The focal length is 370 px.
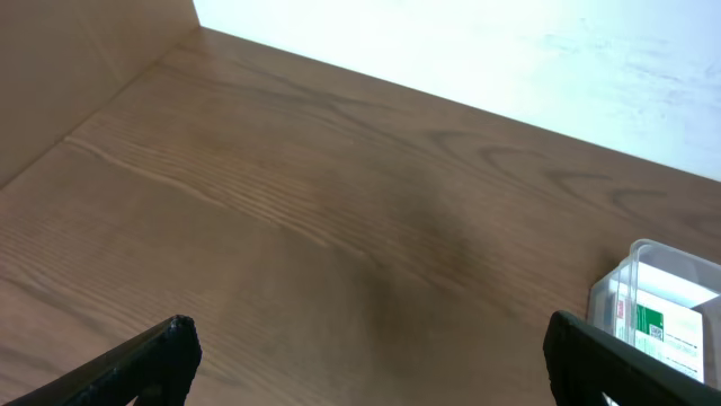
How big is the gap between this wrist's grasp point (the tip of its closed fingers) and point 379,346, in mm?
341

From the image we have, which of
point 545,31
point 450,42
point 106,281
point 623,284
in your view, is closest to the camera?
point 623,284

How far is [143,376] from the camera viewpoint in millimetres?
79

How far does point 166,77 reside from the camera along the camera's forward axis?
2.108ft

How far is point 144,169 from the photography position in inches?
20.76

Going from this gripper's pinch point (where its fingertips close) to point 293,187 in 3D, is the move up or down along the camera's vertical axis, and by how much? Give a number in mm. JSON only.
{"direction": "up", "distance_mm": 56}

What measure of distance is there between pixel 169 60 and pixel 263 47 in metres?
0.171

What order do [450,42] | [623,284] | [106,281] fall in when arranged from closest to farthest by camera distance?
[623,284]
[106,281]
[450,42]

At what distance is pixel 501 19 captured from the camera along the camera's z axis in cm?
52.5

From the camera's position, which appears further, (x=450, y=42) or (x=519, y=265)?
(x=450, y=42)

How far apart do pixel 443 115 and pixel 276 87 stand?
0.296m

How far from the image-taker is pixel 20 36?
46.6 centimetres

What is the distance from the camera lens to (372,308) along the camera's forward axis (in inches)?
17.09

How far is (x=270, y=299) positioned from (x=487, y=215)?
0.312m

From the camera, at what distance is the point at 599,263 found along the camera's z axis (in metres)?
0.485

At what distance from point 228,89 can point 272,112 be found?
98mm

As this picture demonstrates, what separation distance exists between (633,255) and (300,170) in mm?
424

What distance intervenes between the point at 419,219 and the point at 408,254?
0.189ft

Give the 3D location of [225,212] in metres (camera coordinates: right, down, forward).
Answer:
(-0.186, 0.012, 0.495)

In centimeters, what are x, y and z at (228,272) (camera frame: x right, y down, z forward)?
(-16.6, 8.4, 44.8)

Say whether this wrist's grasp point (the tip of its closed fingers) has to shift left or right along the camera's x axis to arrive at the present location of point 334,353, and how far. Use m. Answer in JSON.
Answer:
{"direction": "left", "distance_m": 0.031}

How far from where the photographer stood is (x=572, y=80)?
552 mm

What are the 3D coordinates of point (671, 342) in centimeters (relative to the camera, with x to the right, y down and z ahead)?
(33.8, 15.2, 39.6)

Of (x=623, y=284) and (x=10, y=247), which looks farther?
(x=10, y=247)

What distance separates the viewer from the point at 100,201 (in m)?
0.493

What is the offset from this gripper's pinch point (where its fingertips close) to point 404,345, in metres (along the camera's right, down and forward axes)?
(0.048, 0.127, 0.318)

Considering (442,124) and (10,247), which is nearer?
(10,247)
